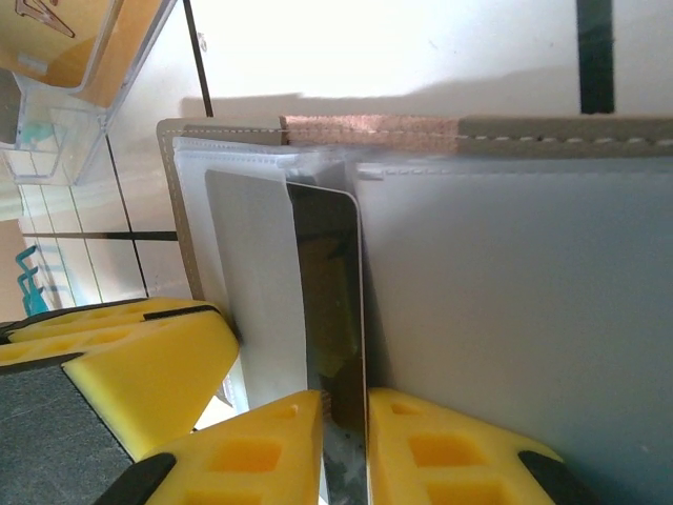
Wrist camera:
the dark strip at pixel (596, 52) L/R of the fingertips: right
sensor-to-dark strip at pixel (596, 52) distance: 52 millimetres
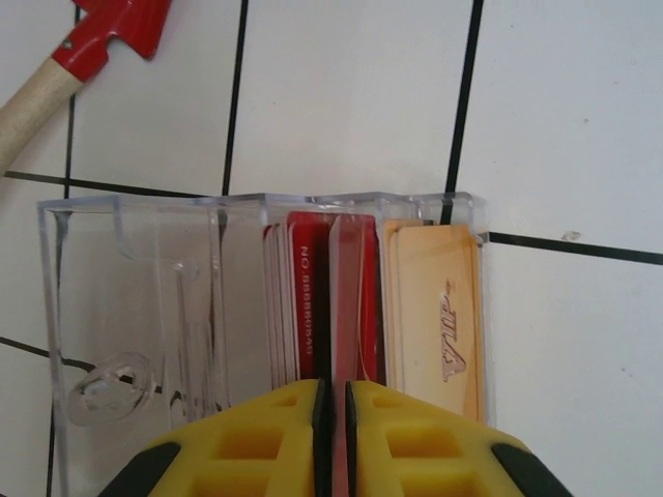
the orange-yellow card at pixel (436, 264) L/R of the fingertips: right
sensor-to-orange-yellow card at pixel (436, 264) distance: 123 millimetres
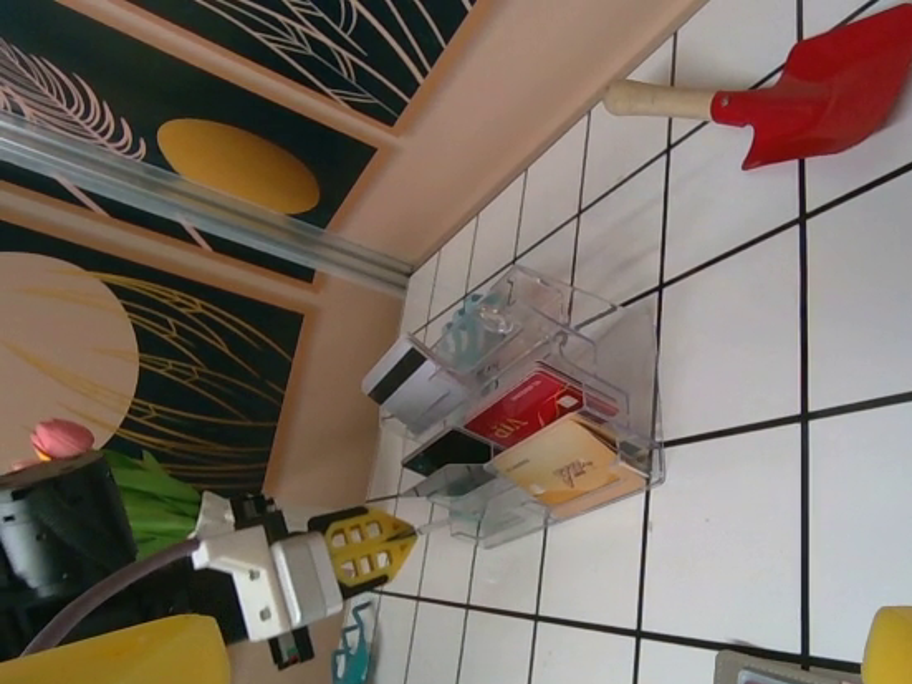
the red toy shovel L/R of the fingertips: right
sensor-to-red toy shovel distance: 303 millimetres
